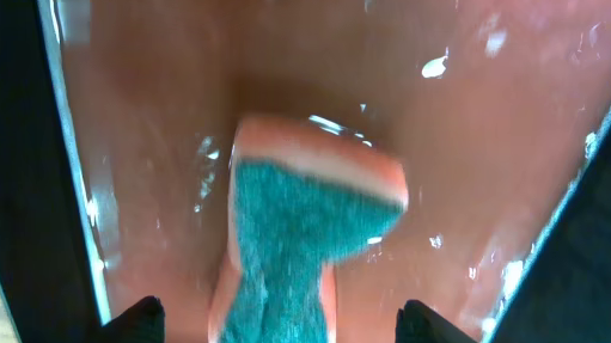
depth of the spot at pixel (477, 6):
108 millimeters
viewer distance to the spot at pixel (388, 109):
122 millimeters
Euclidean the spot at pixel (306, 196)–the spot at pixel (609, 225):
99 millimeters
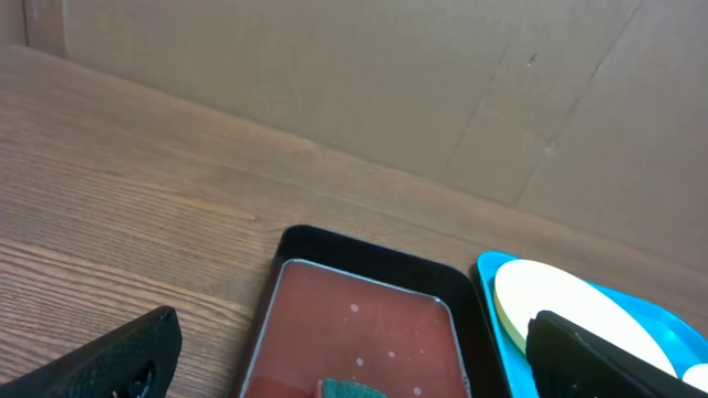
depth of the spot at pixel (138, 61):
571 millimeters
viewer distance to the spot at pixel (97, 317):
243 millimeters
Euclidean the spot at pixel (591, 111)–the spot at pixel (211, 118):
596 millimeters
